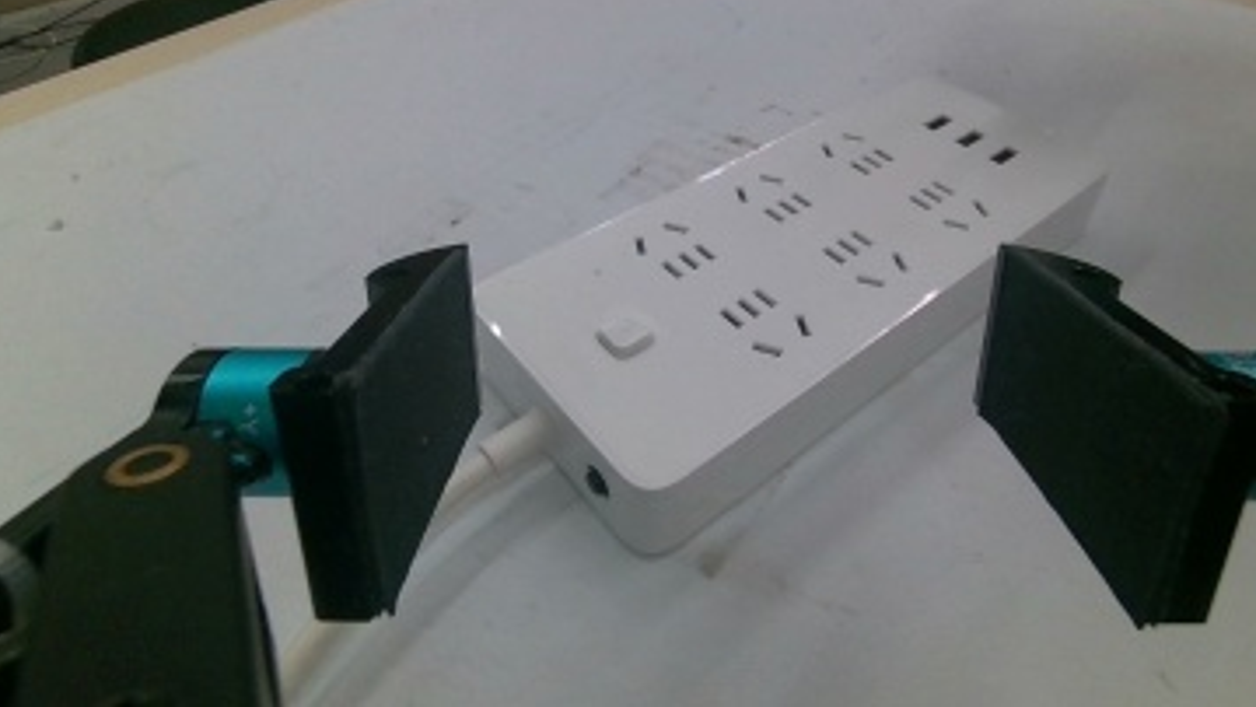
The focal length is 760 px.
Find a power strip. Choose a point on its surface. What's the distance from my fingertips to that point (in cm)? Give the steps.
Where the fingertips would meet: pixel (729, 300), depth ≈ 11.2 cm
Power strip: pixel (704, 330), depth ≈ 20.5 cm
Forward = object depth - fingertip depth = 20.5 - 11.2 = 9.3 cm
Right of the fingertips ≈ 0.2 cm
Down from the fingertips ≈ 1.0 cm
Total distance = √(forward² + right² + down²) = √(9.3² + 0.2² + 1.0²) = 9.4 cm
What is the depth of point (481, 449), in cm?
19.1
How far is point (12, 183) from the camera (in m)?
0.305
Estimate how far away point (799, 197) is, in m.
0.250
